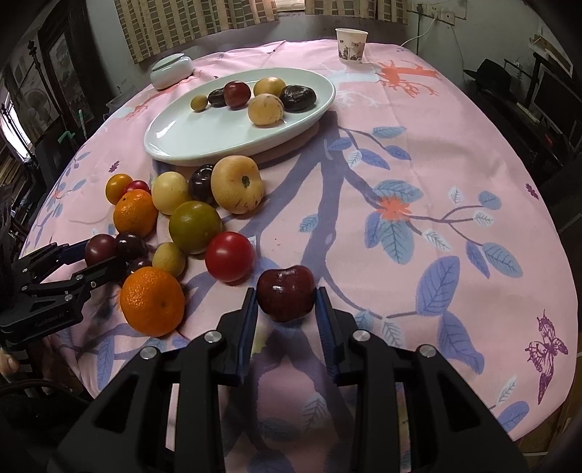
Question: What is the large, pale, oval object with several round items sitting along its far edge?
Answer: It is a serving plate or platter.

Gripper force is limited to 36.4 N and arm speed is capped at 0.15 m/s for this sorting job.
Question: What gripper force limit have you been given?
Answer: My gripper force limit is 36.4 N.

Question: What's the camera depth reading for the spot at pixel 133,150? Reply in plain English.
Answer: The camera's distance to the spot at pixel 133,150 comes out to 0.285 m.

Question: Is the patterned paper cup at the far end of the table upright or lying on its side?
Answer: Upright.

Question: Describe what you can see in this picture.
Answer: A black gripper holds up a dark red round fruit over a table with a pink floral cloth, where more round fruits or vegetables lie loose and on a pale plate, with another gripper at the left.

Question: does the cherry at pixel 286,293 sit closer to the lens than the tomato at pixel 229,257 does
True or false?
Answer: True.

